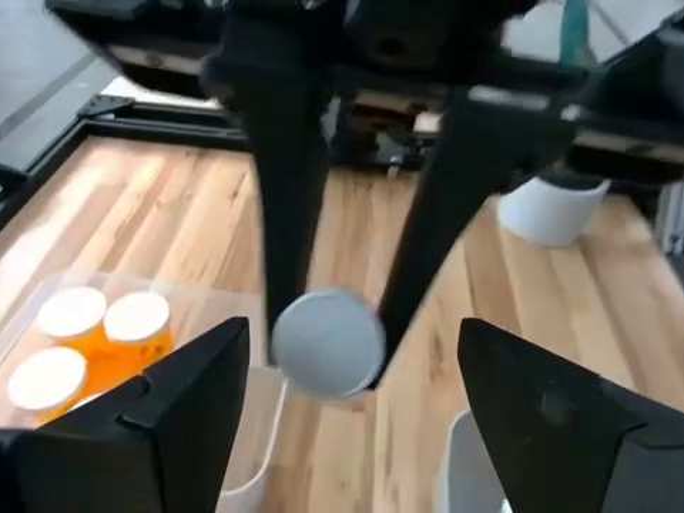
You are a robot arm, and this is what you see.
Find: distance between gripper tips and the small white round container @ (x=553, y=207).
Answer:
43.2 centimeters
